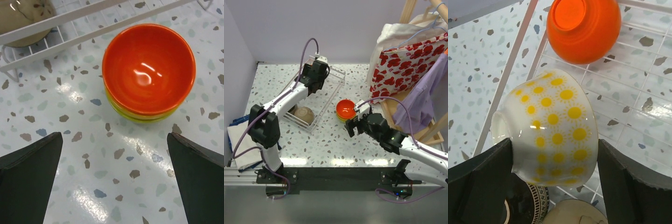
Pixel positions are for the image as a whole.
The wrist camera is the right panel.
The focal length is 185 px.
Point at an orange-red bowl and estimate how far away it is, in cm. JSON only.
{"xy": [584, 27], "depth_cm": 22.5}
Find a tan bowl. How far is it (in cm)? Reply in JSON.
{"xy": [574, 215], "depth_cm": 23.5}
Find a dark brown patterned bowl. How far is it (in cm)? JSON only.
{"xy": [527, 205], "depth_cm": 25.4}
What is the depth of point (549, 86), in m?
0.146
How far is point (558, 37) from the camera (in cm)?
24.7
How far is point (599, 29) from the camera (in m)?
0.230
